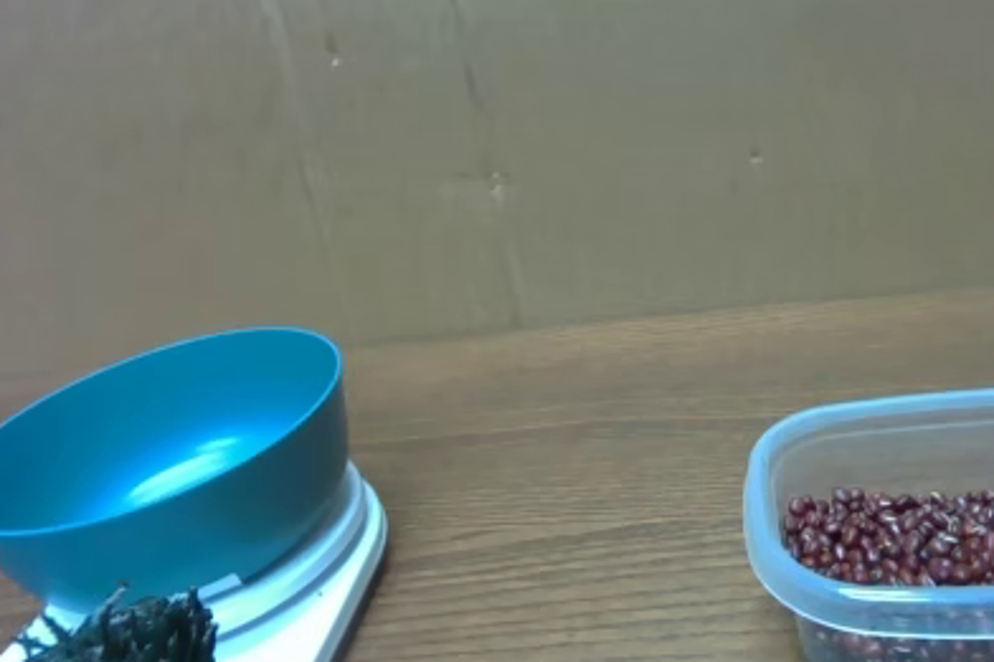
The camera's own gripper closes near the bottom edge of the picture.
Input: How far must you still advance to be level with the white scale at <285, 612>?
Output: 19.9cm
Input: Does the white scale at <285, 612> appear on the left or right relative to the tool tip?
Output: left
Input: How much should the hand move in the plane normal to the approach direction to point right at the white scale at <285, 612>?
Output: 14.2cm left, then 18.1cm down
